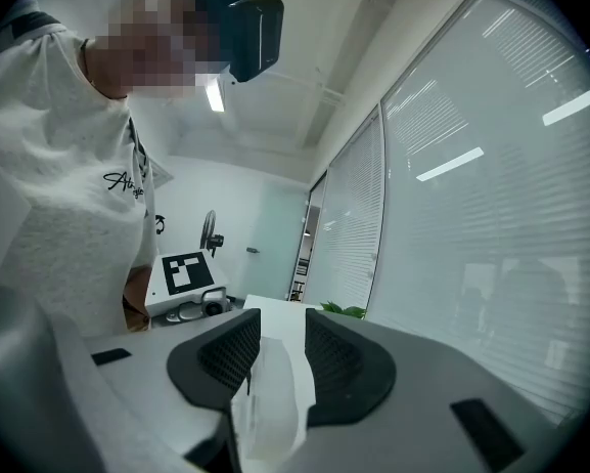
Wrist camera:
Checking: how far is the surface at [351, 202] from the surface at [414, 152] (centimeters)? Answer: About 60.1 centimeters
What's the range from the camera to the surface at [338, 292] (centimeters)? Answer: About 102.9 centimeters
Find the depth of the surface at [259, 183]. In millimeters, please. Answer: About 2691 millimeters
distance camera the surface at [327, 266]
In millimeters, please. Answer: About 1321 millimeters
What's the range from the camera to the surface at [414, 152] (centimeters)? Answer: About 59.8 centimeters
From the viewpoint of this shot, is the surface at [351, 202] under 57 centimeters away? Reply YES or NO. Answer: NO
